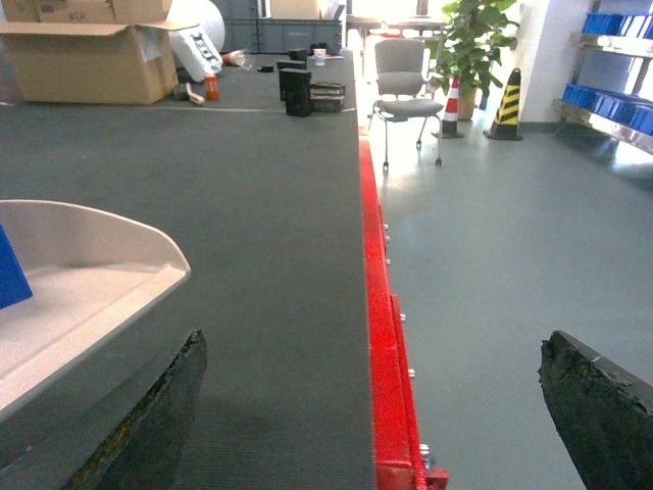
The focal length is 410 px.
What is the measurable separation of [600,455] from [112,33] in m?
1.492

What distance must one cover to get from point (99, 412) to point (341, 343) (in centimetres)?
38.0

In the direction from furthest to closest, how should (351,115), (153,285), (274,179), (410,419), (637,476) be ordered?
(351,115) → (274,179) → (410,419) → (153,285) → (637,476)

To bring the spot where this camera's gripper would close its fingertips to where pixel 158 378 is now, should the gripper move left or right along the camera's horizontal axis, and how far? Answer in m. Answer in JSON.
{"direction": "left", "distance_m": 0.043}

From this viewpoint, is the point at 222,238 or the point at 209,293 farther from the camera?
the point at 222,238

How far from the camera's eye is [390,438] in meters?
0.345

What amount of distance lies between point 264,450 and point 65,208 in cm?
24.9

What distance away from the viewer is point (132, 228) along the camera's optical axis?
12.31 inches

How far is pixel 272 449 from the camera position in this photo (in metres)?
0.332

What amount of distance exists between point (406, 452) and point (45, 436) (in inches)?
11.57

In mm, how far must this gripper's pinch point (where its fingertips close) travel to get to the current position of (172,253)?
249

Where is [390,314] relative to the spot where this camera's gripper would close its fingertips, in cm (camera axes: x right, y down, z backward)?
(5.8, 5.0, -38.6)

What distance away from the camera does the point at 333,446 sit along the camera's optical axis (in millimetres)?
335

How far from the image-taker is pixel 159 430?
77 millimetres

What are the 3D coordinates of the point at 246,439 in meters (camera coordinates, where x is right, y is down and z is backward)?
(-0.073, 0.155, -0.338)

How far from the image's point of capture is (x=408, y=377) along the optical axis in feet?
1.336

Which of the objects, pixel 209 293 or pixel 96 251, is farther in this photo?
pixel 209 293

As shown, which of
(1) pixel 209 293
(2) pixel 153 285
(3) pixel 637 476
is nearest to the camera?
(3) pixel 637 476

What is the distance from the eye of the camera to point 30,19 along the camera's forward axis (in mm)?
1306

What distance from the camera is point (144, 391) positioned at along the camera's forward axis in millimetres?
75

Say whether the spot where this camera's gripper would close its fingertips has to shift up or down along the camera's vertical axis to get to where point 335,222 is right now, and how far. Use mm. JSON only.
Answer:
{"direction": "up", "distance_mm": 77}

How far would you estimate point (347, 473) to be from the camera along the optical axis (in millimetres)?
316

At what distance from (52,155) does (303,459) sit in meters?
0.988

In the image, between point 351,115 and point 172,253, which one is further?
point 351,115

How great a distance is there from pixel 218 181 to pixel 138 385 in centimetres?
81.4

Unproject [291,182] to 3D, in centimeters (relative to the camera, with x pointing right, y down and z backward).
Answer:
(-8.8, -14.9, -84.7)

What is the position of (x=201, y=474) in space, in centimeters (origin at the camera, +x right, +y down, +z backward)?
(-10.2, 17.0, -31.3)
